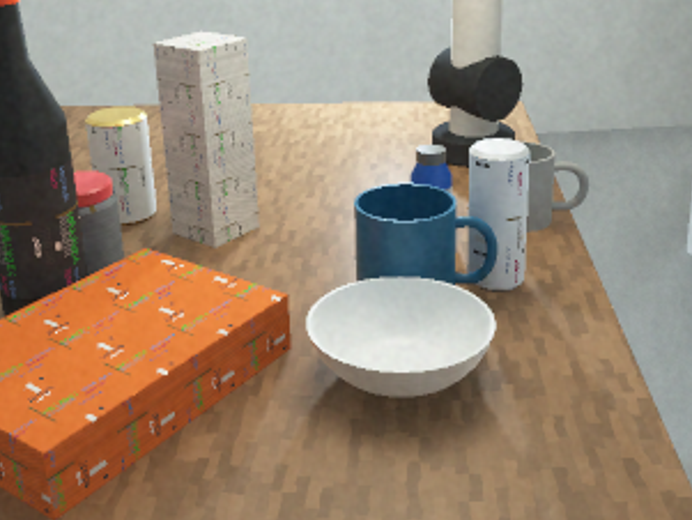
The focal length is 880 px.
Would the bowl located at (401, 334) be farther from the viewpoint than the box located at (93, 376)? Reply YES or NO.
YES
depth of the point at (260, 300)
715 mm
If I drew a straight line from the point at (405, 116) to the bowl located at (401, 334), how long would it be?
652 mm
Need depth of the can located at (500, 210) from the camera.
786 mm
